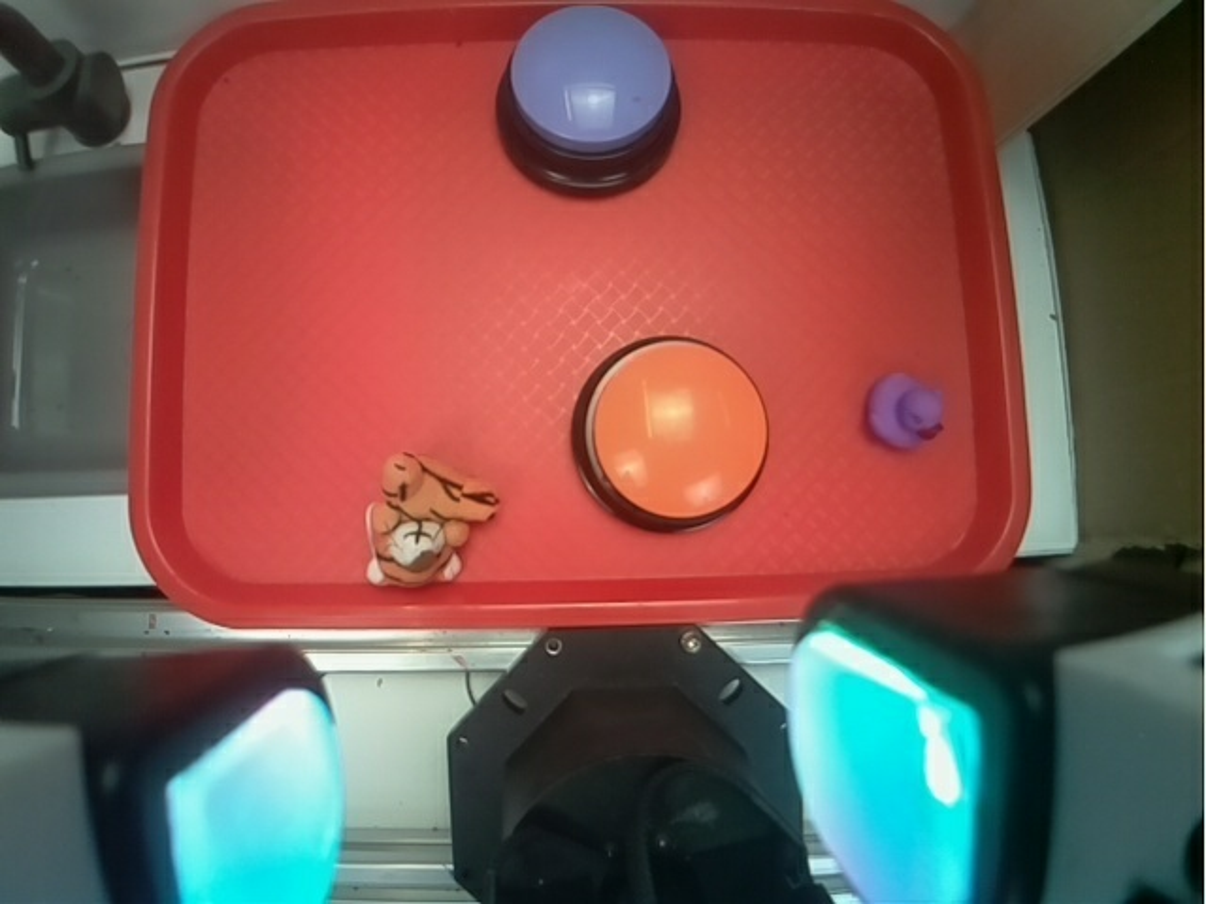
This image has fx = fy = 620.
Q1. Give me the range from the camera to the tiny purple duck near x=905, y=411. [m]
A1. 0.277m

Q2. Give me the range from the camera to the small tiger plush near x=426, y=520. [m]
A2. 0.266m

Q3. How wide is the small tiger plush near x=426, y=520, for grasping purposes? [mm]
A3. 45mm

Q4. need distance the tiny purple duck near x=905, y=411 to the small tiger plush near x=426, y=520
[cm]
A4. 21.9cm

